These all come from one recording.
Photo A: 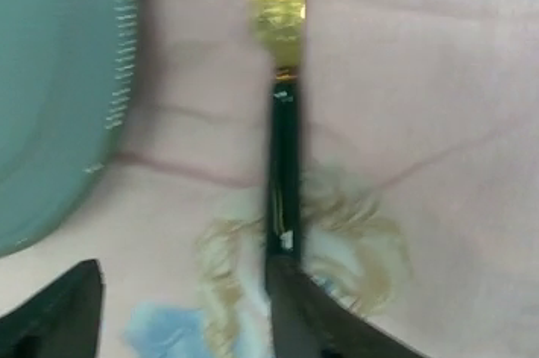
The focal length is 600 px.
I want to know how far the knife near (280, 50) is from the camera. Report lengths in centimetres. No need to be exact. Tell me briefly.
The estimated depth of the knife near (280, 50) from the camera is 19 cm.

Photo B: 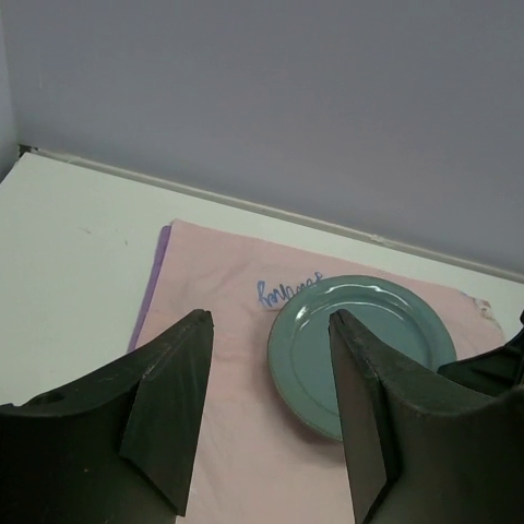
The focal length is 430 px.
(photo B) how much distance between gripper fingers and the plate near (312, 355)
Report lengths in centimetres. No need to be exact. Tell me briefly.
The plate near (312, 355) is located 41 cm from the end effector's fingertips.

